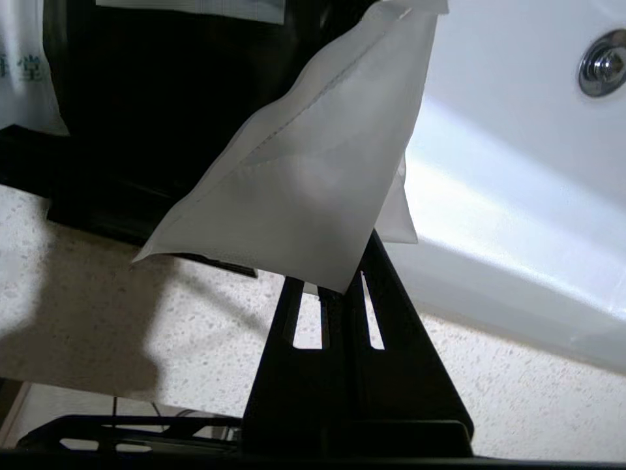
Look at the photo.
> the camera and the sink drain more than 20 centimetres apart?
Yes
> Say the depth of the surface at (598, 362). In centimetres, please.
About 37.4 centimetres
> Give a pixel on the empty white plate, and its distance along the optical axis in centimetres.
Not in view
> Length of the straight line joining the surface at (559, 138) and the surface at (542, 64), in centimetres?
About 8.0 centimetres
